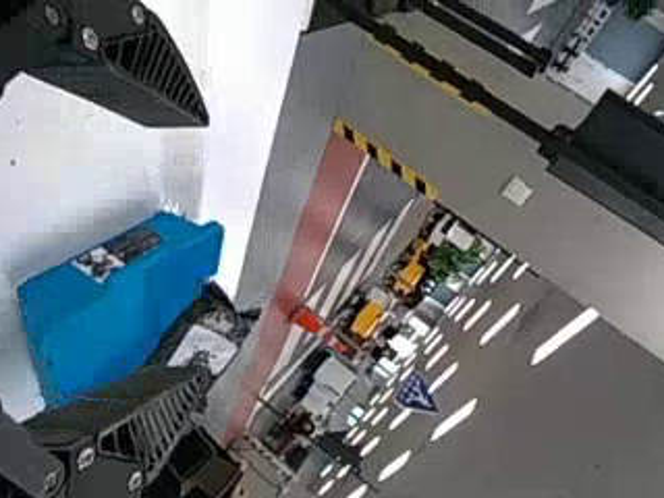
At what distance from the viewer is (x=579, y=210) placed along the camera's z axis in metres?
2.217

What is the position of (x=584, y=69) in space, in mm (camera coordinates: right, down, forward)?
(5779, -4131, 9792)

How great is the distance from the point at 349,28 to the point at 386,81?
373 mm

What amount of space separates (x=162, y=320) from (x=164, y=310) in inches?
0.58

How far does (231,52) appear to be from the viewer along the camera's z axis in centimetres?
50.3

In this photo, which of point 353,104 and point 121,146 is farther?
point 353,104

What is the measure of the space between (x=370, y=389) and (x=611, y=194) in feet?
24.518

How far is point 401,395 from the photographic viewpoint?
15.541 ft

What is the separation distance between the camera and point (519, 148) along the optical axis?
2248 mm

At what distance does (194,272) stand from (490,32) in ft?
7.485

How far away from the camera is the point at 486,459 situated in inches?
168.27

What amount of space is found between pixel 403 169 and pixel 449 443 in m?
4.073

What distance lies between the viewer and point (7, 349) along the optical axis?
0.503 m

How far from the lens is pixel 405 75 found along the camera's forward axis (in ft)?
7.958

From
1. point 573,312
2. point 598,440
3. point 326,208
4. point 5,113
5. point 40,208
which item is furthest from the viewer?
point 573,312

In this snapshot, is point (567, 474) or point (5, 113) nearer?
point (5, 113)

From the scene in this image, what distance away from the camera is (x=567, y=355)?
13.929 feet

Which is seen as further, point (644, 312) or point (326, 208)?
point (326, 208)

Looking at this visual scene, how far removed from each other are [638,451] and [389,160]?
2.302m

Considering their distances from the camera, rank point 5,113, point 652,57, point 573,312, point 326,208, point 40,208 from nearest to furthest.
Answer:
point 5,113
point 40,208
point 326,208
point 573,312
point 652,57

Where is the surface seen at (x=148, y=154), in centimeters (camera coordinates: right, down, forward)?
(-19.7, -10.2, 49.9)

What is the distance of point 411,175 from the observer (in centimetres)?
269.9

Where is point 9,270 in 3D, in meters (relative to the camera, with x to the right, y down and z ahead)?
(-0.302, 0.021, 0.444)
